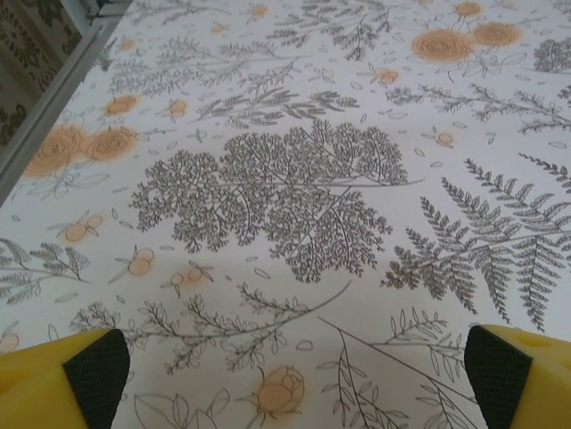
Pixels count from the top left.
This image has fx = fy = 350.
Please determine how far apart the surface at column 318, row 267 and the surface at column 526, row 155 are.

Looks like 13.2 cm.

Between the surface at column 335, row 329 and the surface at column 558, row 307, what's the distance?

About 9.4 cm, straight-line.

Looking at this photo, what's the depth of the surface at column 335, row 329?

About 15.0 cm from the camera.

Camera distance of the surface at column 453, row 379?

Somewhere near 13.4 cm.

How much is the distance from the surface at column 453, row 379 to the surface at column 377, row 132?

Straight line: 13.8 cm.

Depth check: which is nearer the camera, the surface at column 526, row 155 or the surface at column 558, row 307?

Should be the surface at column 558, row 307.

Camera distance of the surface at column 377, row 132?

21.1 cm or so.

From the viewpoint of this shot, is the surface at column 549, row 239 under 7 cm away?

No.

